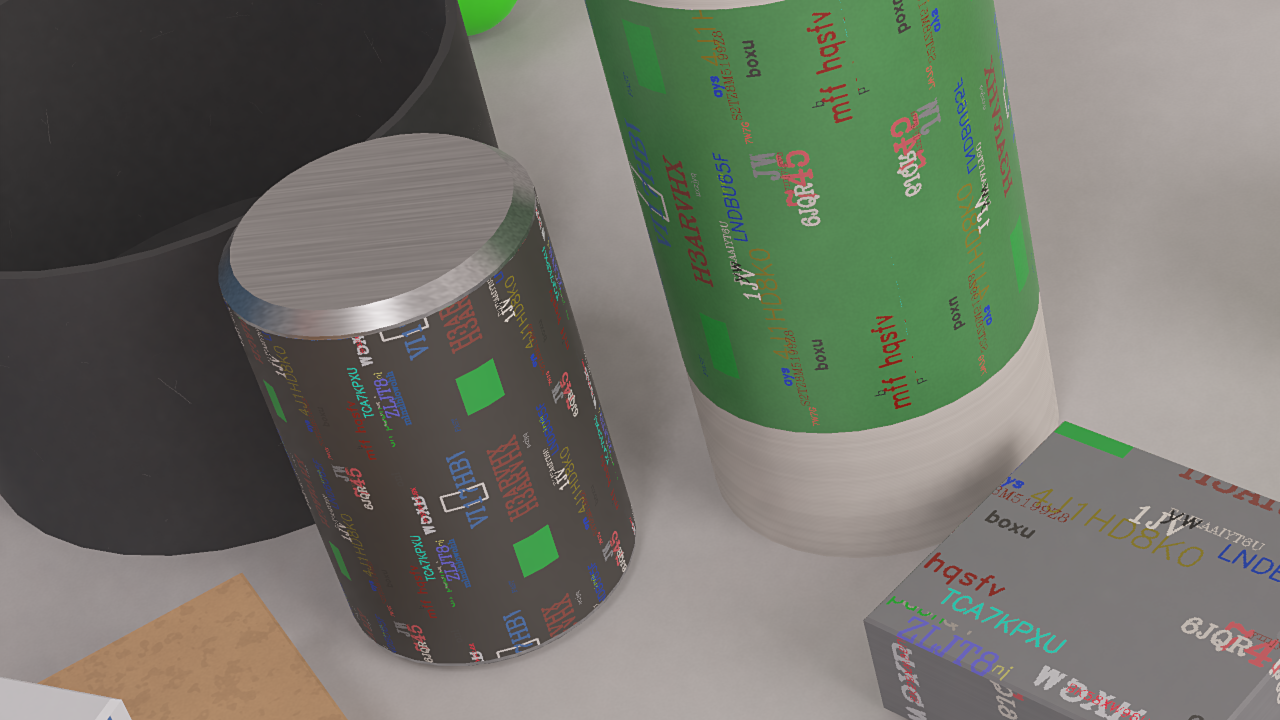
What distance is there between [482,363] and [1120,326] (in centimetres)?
18.7

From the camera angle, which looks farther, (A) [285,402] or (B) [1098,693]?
(A) [285,402]

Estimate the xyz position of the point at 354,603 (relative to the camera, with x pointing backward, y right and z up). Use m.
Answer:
(-0.608, -0.069, -0.059)

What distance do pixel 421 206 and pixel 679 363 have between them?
0.443 ft

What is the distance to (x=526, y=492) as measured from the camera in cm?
57.4

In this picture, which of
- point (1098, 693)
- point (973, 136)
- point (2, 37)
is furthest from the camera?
point (2, 37)

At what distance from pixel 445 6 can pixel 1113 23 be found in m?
0.22

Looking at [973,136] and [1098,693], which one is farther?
[973,136]

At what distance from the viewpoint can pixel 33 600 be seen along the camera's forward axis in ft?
2.17

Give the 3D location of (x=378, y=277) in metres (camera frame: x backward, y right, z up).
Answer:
(-0.544, -0.057, 0.018)

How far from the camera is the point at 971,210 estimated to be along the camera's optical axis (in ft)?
1.82

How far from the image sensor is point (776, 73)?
51.9 centimetres

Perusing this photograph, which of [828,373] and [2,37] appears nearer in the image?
[828,373]

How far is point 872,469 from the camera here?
0.58m

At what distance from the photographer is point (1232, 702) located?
19.84 inches

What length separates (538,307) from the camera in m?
0.56

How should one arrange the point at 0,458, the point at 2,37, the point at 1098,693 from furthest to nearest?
1. the point at 2,37
2. the point at 0,458
3. the point at 1098,693

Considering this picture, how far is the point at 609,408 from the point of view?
0.67m

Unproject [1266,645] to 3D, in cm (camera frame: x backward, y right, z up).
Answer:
(-51.4, 12.8, -5.8)

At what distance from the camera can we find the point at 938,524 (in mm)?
598

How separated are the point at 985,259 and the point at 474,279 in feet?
0.38

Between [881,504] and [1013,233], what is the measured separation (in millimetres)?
71
